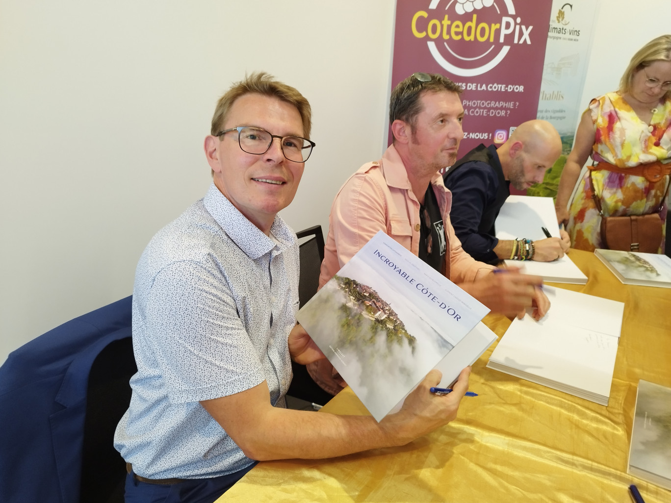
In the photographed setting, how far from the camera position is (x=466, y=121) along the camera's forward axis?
331 centimetres

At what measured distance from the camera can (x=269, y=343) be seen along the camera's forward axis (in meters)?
1.03

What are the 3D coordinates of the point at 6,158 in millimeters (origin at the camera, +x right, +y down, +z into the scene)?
(-984, -279, 1201)

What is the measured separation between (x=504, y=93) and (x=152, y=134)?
9.19ft

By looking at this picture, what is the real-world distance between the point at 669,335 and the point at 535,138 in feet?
4.01

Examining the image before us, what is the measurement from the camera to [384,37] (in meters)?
3.09

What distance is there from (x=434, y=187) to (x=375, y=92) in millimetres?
1622

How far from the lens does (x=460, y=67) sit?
314cm

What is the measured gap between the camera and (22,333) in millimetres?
1329

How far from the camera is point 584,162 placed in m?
2.81

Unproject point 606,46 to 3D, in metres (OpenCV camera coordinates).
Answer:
(2.55, -1.92, 3.77)

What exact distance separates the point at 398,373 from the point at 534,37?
11.0 ft

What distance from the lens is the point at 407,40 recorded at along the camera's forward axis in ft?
9.99

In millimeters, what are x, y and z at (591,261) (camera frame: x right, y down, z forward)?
(1305, 51, 2049)

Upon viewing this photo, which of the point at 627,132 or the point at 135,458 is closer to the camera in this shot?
the point at 135,458

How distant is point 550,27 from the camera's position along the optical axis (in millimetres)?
3475

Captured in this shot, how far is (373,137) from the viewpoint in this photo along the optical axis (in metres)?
3.30

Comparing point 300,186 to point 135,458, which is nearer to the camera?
point 135,458

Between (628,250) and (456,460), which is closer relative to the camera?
(456,460)

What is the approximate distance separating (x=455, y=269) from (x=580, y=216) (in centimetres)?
150

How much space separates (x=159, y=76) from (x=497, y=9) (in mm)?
2646

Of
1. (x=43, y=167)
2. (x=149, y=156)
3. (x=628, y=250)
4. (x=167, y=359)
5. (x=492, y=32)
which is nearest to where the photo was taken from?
(x=167, y=359)

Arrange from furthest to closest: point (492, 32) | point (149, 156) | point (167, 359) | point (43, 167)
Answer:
point (492, 32), point (149, 156), point (43, 167), point (167, 359)
